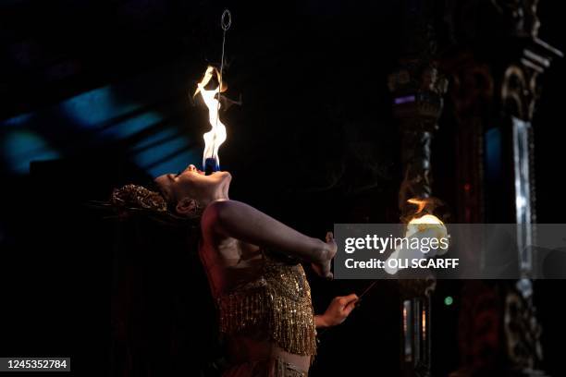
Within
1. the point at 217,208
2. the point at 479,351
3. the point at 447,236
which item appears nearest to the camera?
the point at 479,351

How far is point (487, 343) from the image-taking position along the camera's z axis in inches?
72.2

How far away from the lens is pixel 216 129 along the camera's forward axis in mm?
3469

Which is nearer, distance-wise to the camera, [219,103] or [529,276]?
[529,276]

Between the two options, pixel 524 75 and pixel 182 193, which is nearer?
pixel 524 75

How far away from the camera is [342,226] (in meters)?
7.23

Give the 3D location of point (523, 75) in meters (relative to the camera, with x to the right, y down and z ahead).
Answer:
(0.65, -0.30, 2.00)

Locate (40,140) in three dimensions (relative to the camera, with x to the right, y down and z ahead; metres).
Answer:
(-1.83, -0.36, 5.62)

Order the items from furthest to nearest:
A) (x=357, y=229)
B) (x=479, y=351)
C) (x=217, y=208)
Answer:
(x=357, y=229)
(x=217, y=208)
(x=479, y=351)

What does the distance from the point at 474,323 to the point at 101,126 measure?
448 centimetres

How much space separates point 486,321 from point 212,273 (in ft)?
5.16

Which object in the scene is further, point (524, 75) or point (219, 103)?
point (219, 103)

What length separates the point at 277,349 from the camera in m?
3.01

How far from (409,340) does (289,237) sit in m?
1.20

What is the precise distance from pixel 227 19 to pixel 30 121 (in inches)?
65.8

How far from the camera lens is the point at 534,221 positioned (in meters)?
1.97

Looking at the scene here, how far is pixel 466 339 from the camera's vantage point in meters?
1.88

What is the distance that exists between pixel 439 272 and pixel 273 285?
215 cm

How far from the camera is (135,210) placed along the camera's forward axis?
317 centimetres

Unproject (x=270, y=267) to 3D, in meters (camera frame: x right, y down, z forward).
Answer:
(-0.05, 0.33, 3.10)

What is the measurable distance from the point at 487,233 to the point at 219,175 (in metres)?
1.62

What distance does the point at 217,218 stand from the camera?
287 centimetres

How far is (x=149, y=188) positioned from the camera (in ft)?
11.7
